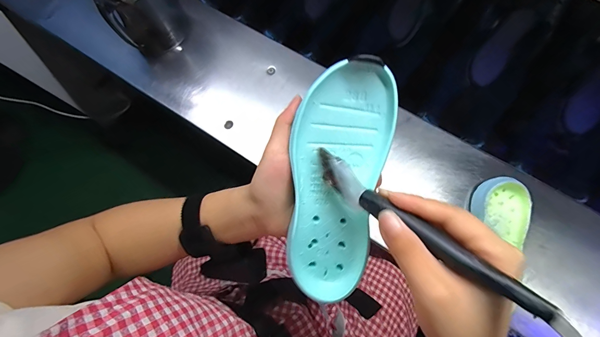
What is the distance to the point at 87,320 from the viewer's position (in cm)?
19.8

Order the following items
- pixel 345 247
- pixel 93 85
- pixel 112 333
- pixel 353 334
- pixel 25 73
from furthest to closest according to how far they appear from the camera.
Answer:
pixel 93 85, pixel 25 73, pixel 353 334, pixel 345 247, pixel 112 333

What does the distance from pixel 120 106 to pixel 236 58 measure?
86.2 centimetres

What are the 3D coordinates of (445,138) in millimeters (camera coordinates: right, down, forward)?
(258, -54, 566)

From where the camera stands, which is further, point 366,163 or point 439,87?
point 439,87

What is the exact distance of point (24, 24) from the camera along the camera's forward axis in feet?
2.863

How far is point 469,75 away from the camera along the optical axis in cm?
65.2

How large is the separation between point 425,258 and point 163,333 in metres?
0.190

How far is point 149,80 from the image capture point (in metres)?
0.650

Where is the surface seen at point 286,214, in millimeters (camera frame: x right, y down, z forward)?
(-12, 40, 278)

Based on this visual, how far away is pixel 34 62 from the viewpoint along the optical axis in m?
1.013

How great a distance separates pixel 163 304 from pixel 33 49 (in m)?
1.137

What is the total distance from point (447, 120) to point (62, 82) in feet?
4.160

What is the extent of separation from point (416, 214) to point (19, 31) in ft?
3.934

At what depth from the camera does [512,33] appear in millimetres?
634

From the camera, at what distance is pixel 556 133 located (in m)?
0.615

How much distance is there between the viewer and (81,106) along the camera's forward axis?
1264 mm

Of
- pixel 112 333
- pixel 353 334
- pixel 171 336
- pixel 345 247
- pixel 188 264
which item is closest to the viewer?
pixel 112 333

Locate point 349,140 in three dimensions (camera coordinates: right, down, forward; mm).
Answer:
(42, -24, 267)

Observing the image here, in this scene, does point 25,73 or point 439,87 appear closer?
point 439,87

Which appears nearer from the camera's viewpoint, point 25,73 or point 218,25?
point 218,25

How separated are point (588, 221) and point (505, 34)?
1.244 ft

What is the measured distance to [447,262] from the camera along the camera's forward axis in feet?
0.600
